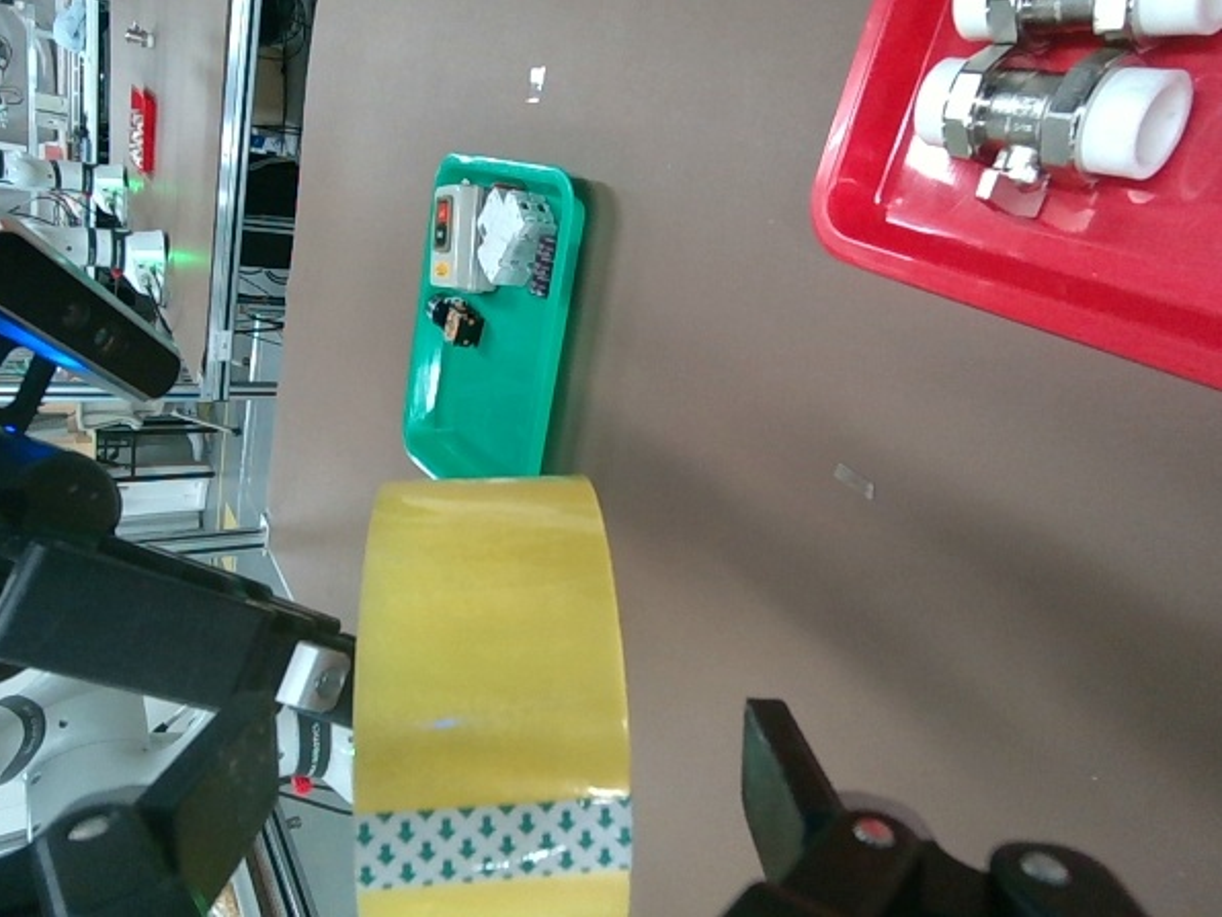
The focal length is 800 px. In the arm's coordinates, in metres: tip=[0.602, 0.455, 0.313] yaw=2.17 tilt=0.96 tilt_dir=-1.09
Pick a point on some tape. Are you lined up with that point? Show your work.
Tape: pixel (495, 673)
Spot straight below the gripper: (518, 716)
Offset right in the picture ≈ 0.001 m
Offset up in the picture ≈ 0.010 m
Picture right, in the arm's axes = (cos(yaw), sin(yaw)) = (cos(2.17), sin(2.17)) = (-0.564, 0.826)
Picture up, in the arm's axes = (-sin(yaw), cos(yaw)) = (-0.826, -0.564)
Move = offset right · picture right + offset up · picture up = 0.001 · (-0.564, 0.826) + 0.010 · (-0.826, -0.564) = (-0.009, -0.005) m
Target = tip + move = (0.602, 0.455) + (-0.009, -0.005) = (0.593, 0.450) m
Distance to move = √((-0.009)² + (-0.005)²) = 0.010 m
Lined up (within 0.02 m)? 0.010 < 0.02, so yes
